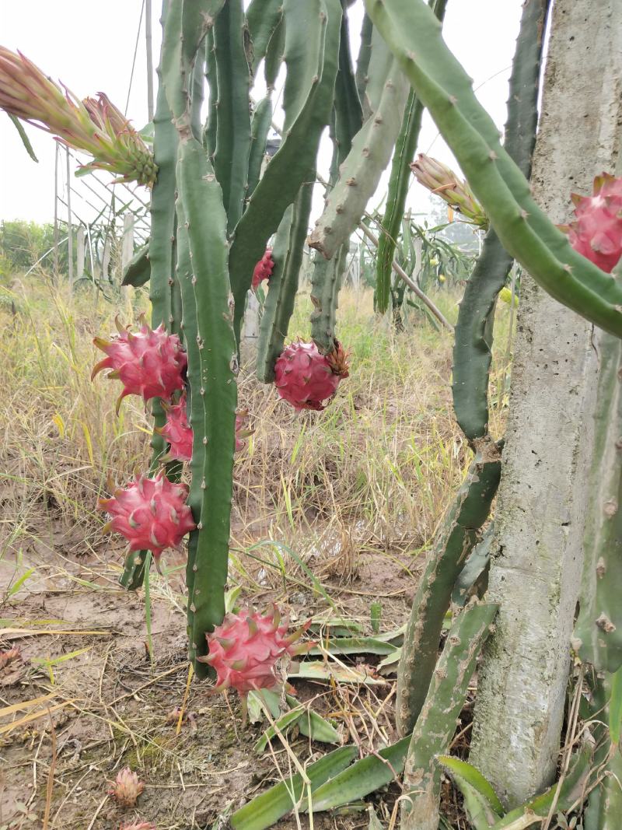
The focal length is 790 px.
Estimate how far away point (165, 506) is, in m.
0.88
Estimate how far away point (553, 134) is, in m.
0.86
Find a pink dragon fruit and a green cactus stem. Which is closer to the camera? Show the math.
Pink dragon fruit: at (250, 649), depth ≈ 86.6 cm
Green cactus stem: at (444, 583), depth ≈ 98.8 cm
Compare the depths: 86.6 < 98.8
Closer to the camera: pink dragon fruit
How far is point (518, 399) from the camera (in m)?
0.90
